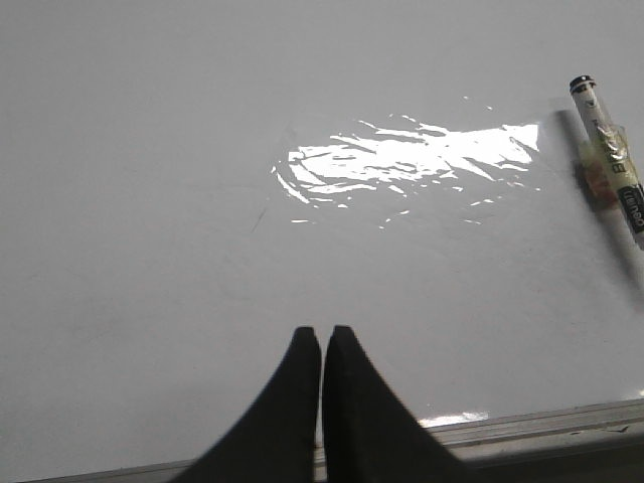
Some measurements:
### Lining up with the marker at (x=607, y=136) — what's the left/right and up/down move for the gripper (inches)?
6.9 inches to the right, 0.6 inches up

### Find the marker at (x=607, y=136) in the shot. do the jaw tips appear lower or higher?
lower

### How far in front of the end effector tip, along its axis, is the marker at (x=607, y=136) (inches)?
7.9 inches

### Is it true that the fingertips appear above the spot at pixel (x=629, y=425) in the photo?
yes

